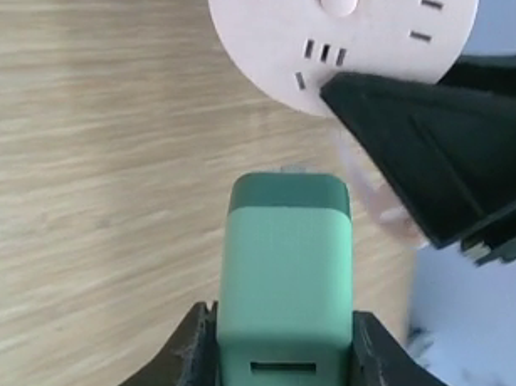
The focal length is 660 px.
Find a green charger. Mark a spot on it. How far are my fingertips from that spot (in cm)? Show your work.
Where the fingertips would meet: pixel (285, 321), depth: about 14.9 cm
Green charger: pixel (286, 274), depth: about 12.6 cm
Ahead = object depth - fingertip depth = 12.6 - 14.9 = -2.3 cm
Right of the fingertips: about 0.1 cm
Down from the fingertips: about -1.2 cm
Straight-line distance = sqrt(ahead^2 + right^2 + down^2) = sqrt((-2.3)^2 + 0.1^2 + (-1.2)^2) = 2.6 cm
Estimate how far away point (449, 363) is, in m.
0.764
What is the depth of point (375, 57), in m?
0.248
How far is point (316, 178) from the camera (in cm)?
13.8
